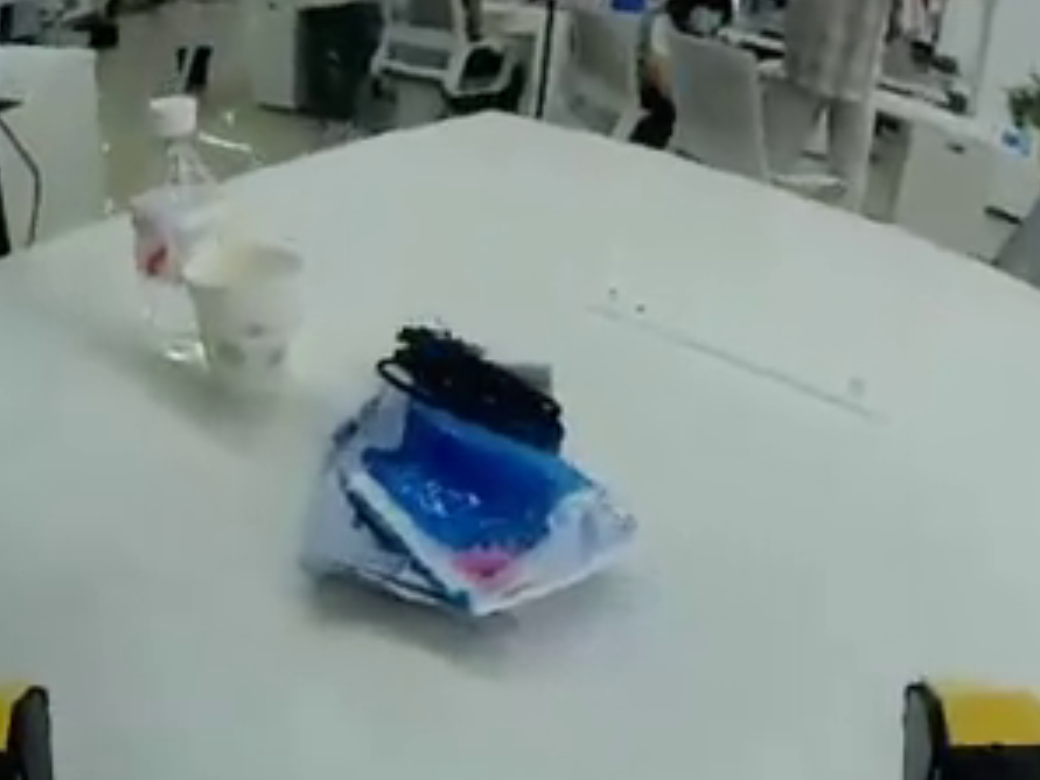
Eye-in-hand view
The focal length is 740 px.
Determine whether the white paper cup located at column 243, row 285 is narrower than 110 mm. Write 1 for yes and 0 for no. 1
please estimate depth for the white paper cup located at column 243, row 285 roughly 40.9 cm
